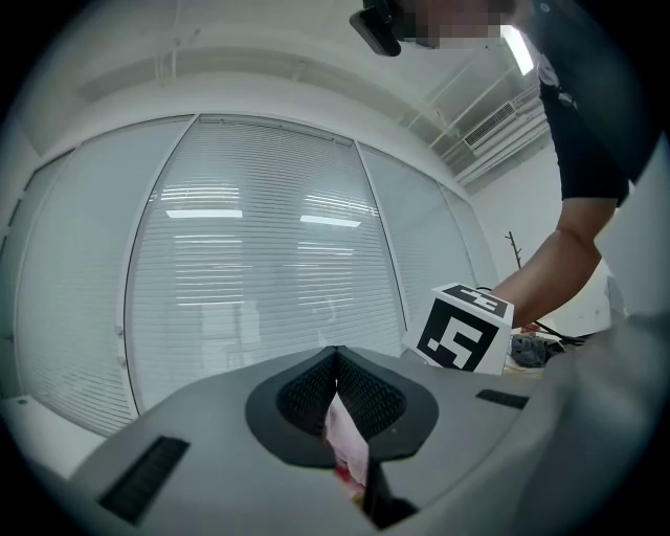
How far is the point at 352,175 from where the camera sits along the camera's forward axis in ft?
2.731

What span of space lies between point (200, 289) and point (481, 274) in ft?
6.701

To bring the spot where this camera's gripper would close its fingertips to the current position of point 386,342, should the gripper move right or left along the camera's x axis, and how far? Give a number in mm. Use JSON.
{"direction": "right", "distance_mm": 205}

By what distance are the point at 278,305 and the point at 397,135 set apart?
2070 millimetres

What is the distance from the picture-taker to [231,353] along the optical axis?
0.390 meters

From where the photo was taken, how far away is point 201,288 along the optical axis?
404 millimetres

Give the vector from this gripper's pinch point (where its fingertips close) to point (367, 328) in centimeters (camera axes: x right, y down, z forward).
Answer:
(12.0, 18.0, 48.4)

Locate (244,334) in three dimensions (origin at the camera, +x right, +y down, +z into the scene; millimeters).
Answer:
(-275, 199, 422)

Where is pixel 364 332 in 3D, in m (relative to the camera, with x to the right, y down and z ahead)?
(0.113, 0.246, 0.583)

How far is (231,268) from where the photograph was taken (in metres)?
0.461

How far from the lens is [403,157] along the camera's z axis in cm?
122.1

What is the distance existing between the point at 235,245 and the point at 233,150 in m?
0.522

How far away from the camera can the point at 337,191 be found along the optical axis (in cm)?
74.4

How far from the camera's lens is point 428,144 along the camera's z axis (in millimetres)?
1908

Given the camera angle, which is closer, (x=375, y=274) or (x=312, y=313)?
(x=312, y=313)

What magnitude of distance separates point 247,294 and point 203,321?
0.528ft

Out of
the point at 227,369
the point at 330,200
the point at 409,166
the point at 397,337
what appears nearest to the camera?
the point at 227,369

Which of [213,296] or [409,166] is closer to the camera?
[213,296]

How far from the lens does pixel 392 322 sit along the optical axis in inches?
25.46

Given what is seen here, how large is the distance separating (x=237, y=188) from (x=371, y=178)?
73.3 centimetres

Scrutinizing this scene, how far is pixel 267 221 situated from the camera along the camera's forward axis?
556mm

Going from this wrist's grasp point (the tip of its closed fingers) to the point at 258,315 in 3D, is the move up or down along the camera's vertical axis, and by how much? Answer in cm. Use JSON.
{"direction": "down", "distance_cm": 9.3}

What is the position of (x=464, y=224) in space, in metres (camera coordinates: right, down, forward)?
(1.384, -0.478, 1.398)

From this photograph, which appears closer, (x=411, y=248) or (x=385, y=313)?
(x=385, y=313)

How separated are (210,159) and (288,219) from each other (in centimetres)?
48.5

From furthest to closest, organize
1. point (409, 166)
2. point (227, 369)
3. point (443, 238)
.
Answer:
1. point (409, 166)
2. point (443, 238)
3. point (227, 369)

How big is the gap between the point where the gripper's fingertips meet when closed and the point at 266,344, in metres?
0.436
